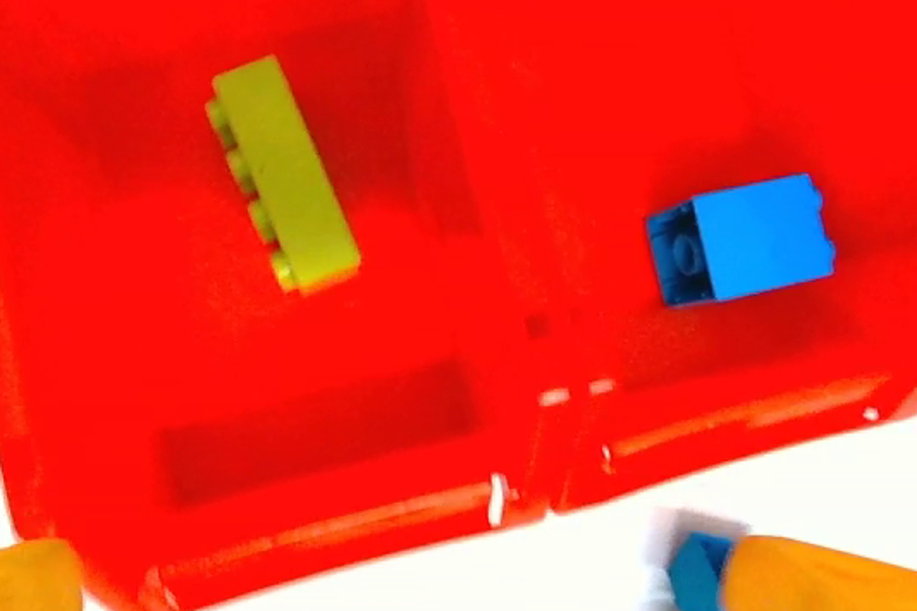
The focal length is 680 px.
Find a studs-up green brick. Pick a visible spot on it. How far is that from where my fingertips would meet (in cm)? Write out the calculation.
Where the fingertips would meet: pixel (400, 574), depth ≈ 9.4 cm
Studs-up green brick: pixel (276, 167), depth ≈ 18.7 cm
Forward = object depth − fingertip depth = 18.7 − 9.4 = 9.3 cm
Right of the fingertips ≈ -3.3 cm
Down from the fingertips ≈ -7.8 cm
Straight-line distance = √(forward² + right² + down²) = √(9.3² + (-3.3)² + (-7.8)²) = 12.6 cm
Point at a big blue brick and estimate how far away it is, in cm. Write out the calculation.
Pixel: (726, 245)
Edge pixels: (729, 190), (752, 292)
Apparent size = √((752 − 729)² + (292 − 190)²) = 105 px
True size ≈ 3.1 cm
Distance = focal length × true size / apparent size = 680 × 3.1 / 105 = 20.1 cm
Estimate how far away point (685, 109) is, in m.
0.229
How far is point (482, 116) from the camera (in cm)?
14.7
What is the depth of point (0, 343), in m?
0.137
